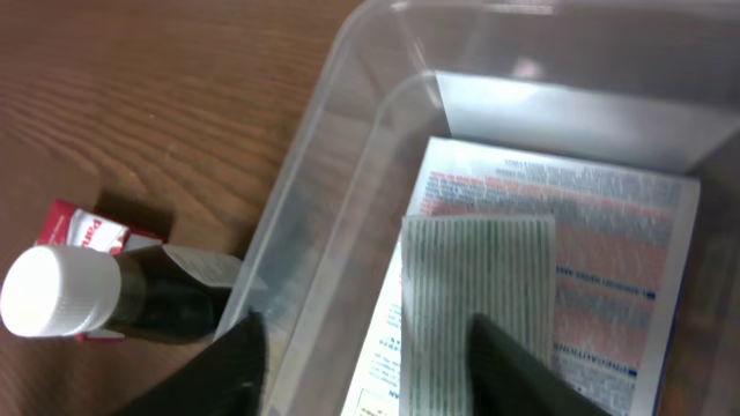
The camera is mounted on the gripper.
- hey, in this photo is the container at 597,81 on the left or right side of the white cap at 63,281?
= right
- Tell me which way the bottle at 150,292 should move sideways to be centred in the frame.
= right
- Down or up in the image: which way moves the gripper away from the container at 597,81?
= down
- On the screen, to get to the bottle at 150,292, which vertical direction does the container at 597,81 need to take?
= down
